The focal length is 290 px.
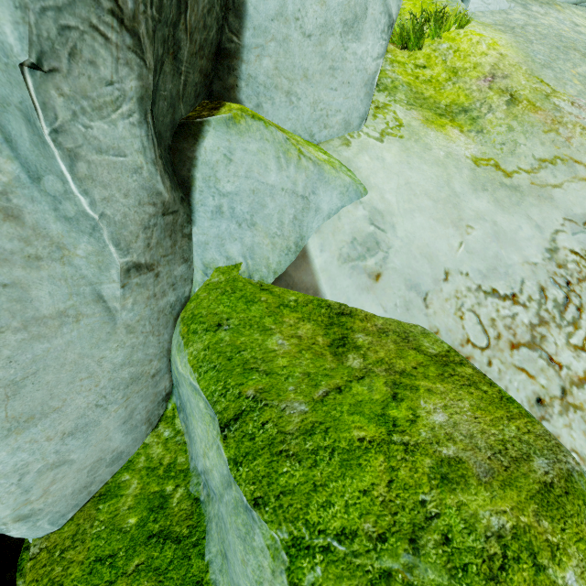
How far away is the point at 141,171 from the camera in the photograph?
1.28 meters

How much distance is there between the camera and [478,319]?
72.8 inches

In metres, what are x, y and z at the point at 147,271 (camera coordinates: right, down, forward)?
(-0.74, -0.11, 1.49)

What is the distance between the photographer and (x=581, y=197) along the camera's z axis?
2.30 metres

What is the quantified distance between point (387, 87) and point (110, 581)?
3878 mm

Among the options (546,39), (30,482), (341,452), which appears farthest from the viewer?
(546,39)

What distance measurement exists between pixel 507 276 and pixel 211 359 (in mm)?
1992

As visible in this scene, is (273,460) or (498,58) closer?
(273,460)

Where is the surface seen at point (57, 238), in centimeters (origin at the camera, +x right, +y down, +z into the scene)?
(-95, -22, 118)

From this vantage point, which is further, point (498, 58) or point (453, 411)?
point (498, 58)

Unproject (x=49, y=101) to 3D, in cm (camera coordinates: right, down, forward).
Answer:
(-78, -62, 94)

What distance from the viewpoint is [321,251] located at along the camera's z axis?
77.2 inches

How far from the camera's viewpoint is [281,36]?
179 cm

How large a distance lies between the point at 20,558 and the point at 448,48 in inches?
240

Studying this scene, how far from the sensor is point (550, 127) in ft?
8.34

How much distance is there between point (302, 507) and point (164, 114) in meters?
1.80

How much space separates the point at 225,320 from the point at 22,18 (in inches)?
50.6

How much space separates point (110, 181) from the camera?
3.88ft

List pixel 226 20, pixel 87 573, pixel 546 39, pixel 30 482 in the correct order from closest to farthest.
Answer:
pixel 30 482 < pixel 87 573 < pixel 226 20 < pixel 546 39

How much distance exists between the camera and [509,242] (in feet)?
6.84

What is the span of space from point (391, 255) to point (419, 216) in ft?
1.31

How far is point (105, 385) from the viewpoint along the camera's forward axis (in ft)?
4.96

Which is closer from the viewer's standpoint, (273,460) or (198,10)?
(273,460)
